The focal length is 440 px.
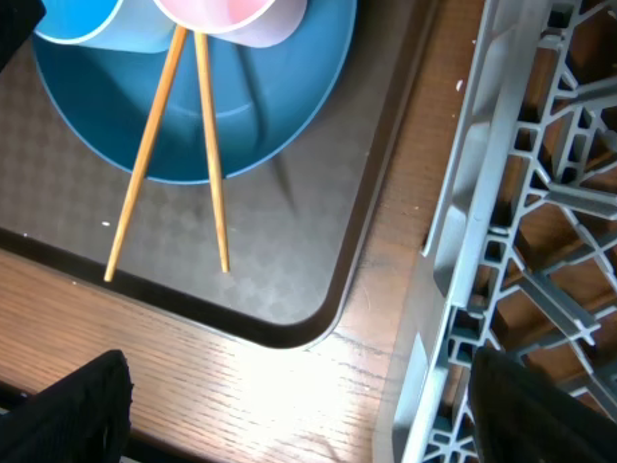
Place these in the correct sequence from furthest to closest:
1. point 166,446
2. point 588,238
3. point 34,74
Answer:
1. point 166,446
2. point 34,74
3. point 588,238

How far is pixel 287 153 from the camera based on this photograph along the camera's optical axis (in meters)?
0.29

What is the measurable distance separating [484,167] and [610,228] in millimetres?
133

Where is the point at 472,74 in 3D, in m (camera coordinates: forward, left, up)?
(0.231, -0.086, 0.083)

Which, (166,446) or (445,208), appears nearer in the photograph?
(445,208)

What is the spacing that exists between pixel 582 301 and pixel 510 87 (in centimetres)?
16.5

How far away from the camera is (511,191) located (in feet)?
0.86

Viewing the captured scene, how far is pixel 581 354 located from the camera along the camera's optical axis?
0.852 ft

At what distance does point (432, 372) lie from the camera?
0.20 metres

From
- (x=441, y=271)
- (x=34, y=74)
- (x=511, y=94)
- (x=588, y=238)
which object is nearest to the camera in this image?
(x=511, y=94)

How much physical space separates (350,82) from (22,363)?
360mm

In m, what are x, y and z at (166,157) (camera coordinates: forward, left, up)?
(0.280, 0.093, 0.048)

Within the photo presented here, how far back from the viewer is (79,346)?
1.166 ft

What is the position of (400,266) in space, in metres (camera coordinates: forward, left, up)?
(0.291, -0.060, -0.023)

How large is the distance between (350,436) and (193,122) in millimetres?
252

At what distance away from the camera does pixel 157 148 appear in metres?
0.28

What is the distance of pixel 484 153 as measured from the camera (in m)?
0.18

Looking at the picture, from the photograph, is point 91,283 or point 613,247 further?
point 91,283

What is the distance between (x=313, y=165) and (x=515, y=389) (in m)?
0.23

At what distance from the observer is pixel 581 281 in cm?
26.7

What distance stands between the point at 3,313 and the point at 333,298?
28.9cm

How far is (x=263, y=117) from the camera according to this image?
284 millimetres

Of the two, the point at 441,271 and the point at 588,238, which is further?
the point at 588,238
